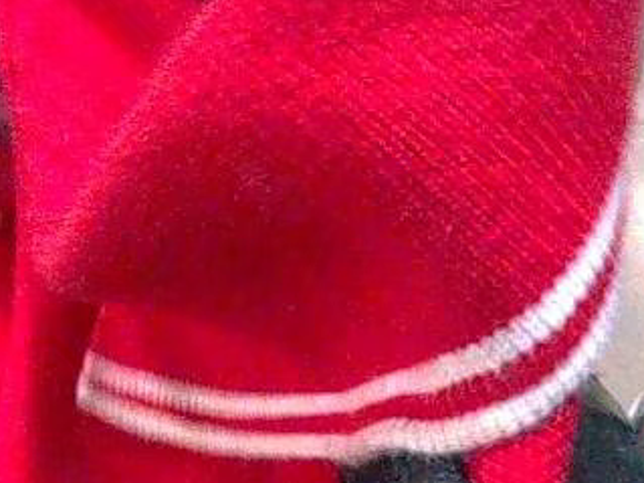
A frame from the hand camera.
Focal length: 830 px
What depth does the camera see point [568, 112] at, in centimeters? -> roughly 6.1 cm
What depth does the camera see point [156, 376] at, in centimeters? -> roughly 10.3 cm
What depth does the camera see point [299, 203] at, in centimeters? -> roughly 6.7 cm
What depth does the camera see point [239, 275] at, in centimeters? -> roughly 7.7 cm
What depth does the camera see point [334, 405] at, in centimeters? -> roughly 7.7 cm
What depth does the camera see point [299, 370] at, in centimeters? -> roughly 8.2 cm
